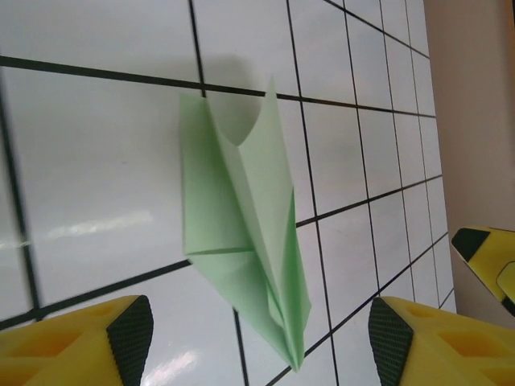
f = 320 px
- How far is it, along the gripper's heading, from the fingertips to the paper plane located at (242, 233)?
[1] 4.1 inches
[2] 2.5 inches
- 1
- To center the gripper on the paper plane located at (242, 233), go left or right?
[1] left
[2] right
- 1
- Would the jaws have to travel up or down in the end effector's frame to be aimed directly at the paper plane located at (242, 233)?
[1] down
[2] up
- 1
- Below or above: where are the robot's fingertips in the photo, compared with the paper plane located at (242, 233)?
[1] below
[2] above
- 1
